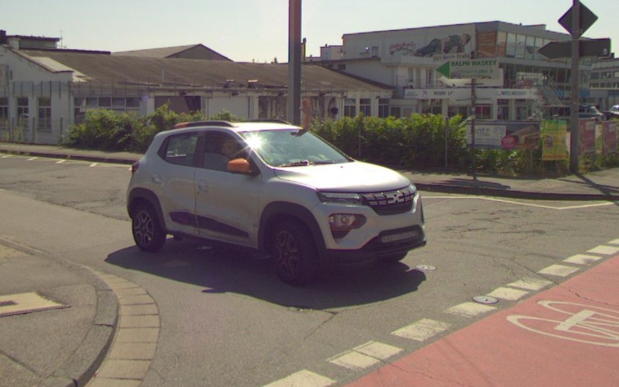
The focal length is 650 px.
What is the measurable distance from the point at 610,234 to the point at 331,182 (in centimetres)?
436

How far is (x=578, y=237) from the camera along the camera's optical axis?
27.5 ft

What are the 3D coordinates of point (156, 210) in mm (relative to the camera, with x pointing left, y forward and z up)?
(1800, 7485, -209)

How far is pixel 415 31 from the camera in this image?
7625 cm

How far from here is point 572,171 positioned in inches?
569

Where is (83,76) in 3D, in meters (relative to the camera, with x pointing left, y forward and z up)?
(12.85, 35.08, 6.32)

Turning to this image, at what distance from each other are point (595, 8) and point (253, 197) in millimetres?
11366

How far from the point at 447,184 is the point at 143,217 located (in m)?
6.95

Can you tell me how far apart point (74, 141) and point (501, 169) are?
17262 mm

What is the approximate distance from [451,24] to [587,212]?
2626 inches

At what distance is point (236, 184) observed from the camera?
6.53 m

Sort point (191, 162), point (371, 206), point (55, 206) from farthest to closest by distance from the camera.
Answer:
point (55, 206) > point (191, 162) > point (371, 206)

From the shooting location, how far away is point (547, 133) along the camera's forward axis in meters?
14.7

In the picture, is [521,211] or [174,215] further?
[521,211]

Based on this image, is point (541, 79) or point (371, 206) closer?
point (371, 206)

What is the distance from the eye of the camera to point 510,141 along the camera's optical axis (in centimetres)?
1448

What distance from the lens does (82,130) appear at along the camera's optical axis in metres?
24.7

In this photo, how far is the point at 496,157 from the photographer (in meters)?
14.6

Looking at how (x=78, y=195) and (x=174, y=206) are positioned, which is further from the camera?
(x=78, y=195)

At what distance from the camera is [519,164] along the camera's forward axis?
47.5ft

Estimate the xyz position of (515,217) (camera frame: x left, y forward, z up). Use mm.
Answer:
(-2814, 9824, -297)

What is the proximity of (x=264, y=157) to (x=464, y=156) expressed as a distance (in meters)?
9.27

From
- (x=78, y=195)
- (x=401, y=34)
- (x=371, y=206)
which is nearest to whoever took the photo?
(x=371, y=206)
